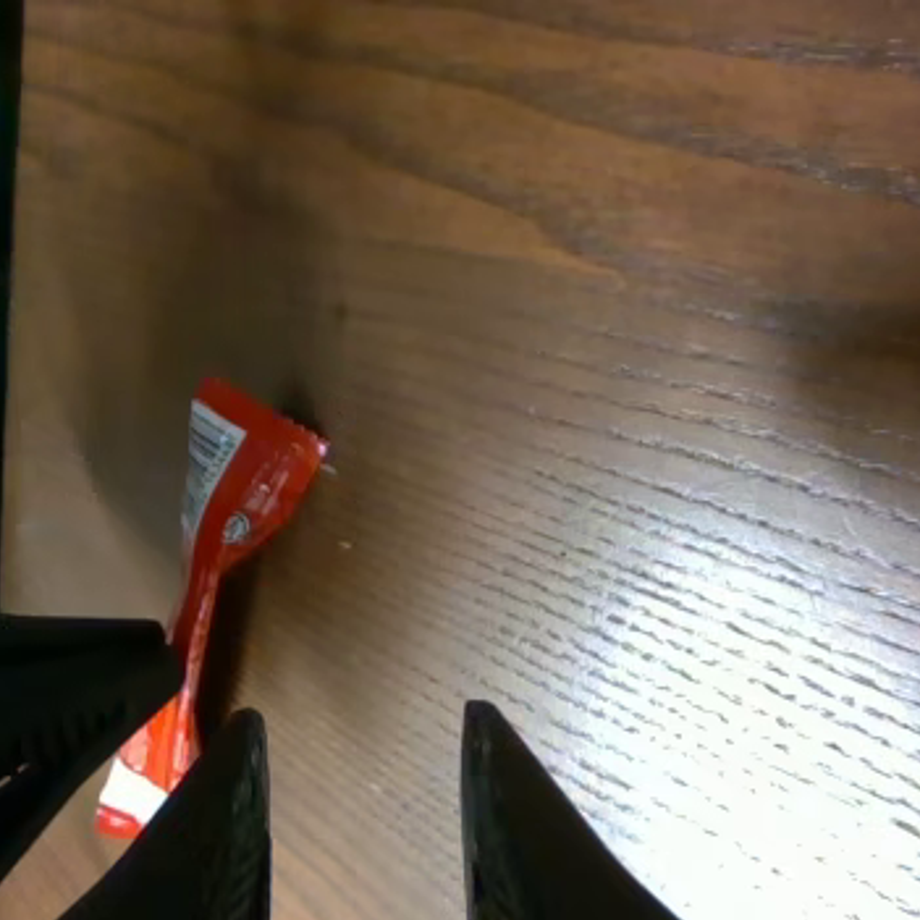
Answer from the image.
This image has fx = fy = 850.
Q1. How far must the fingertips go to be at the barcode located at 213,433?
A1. 11.9 centimetres.

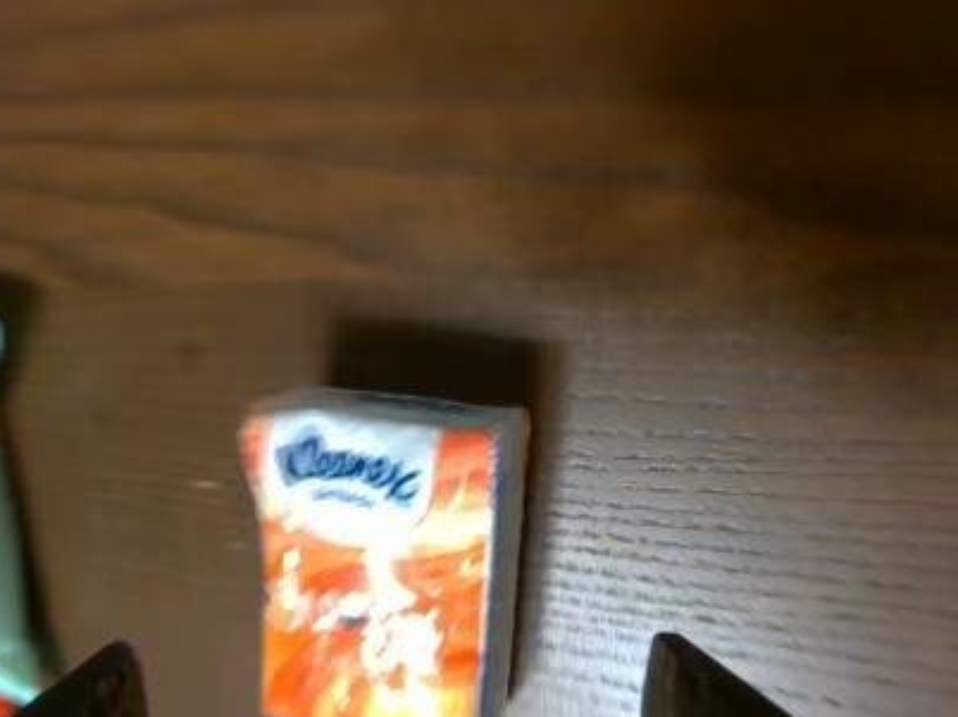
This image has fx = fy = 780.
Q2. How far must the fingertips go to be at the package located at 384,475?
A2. 5.3 centimetres.

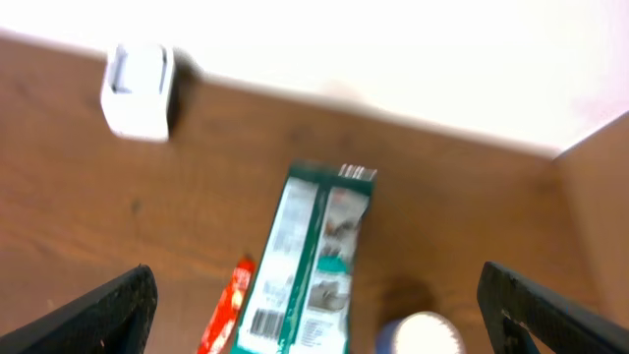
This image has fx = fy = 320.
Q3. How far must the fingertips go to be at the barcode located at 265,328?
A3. 33.2 centimetres.

